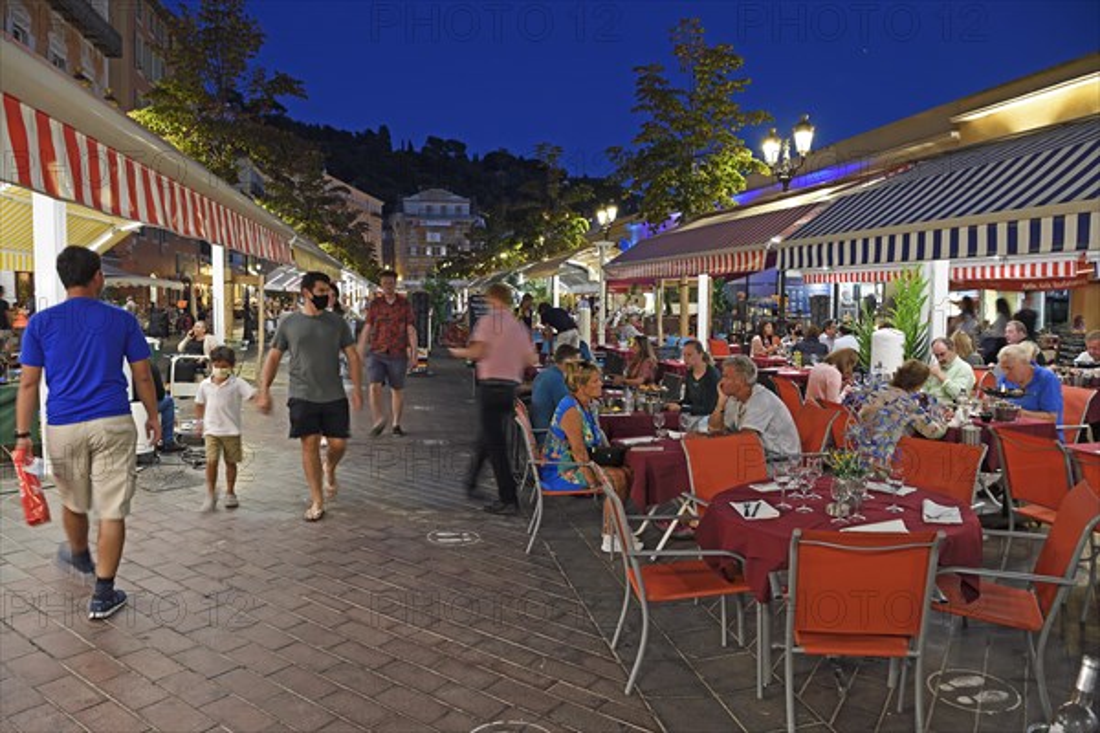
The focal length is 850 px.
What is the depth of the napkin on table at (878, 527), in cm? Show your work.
Endpoints: (839, 530), (908, 530)
Real span ~ 29.2 cm
Span in the image = 908 - 839 = 69 px
Distance = focal length * real span / span in the image = 850 * 29.2 / 69 = 359.7 cm
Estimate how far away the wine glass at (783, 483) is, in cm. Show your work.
Endpoints: (777, 461), (787, 504)
Real span ~ 21.5 cm
Span in the image = sqrt((787 - 777)**2 + (504 - 461)**2) = 44 px
Distance = focal length * real span / span in the image = 850 * 21.5 / 44 = 415.3 cm
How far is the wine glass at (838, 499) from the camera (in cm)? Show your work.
Endpoints: (839, 478), (837, 520)
Real span ~ 18.7 cm
Span in the image = sqrt((839 - 837)**2 + (520 - 478)**2) = 42 px
Distance = focal length * real span / span in the image = 850 * 18.7 / 42 = 378.5 cm
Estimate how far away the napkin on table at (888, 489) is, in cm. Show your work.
Endpoints: (867, 482), (916, 491)
Real span ~ 24.8 cm
Span in the image = sqrt((916 - 867)**2 + (491 - 482)**2) = 50 px
Distance = focal length * real span / span in the image = 850 * 24.8 / 50 = 421.6 cm
